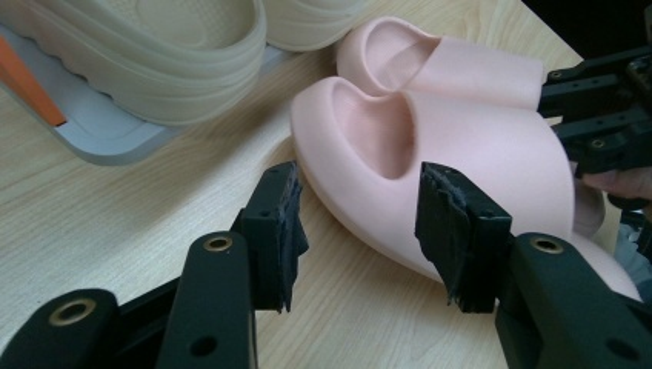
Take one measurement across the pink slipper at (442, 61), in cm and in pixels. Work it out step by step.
Actual size ≈ 13.9 cm
Edge pixels: (339, 52), (543, 71)
Size in pixels = √((543 − 339)² + (71 − 52)²) = 205 px
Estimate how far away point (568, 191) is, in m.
0.166
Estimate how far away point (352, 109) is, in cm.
20.3
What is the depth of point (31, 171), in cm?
16.2
